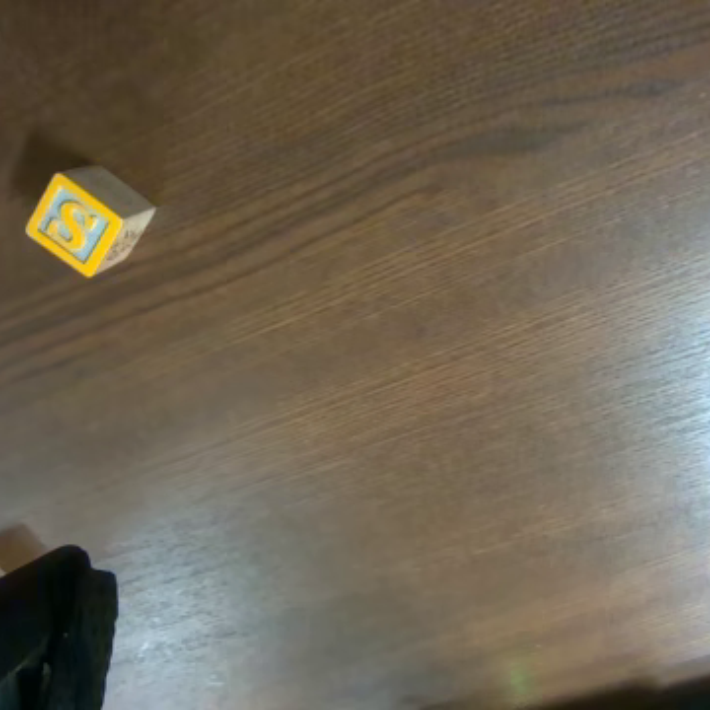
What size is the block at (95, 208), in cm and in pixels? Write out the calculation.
Actual size ≈ 4.1 cm
Opposite edges: (62, 259), (116, 177)
Size in the image = √((116 - 62)² + (259 - 177)²) = 98 px
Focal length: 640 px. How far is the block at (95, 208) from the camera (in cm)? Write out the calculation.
Depth = focal length × actual size / size in the image = 640 × 4.1 / 98 = 26.8 cm
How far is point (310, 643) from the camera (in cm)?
36.7
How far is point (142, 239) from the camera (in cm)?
28.3
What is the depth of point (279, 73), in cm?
25.5
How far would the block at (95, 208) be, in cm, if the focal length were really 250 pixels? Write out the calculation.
Depth = focal length × actual size / size in the image = 250 × 4.1 / 98 = 10.5 cm
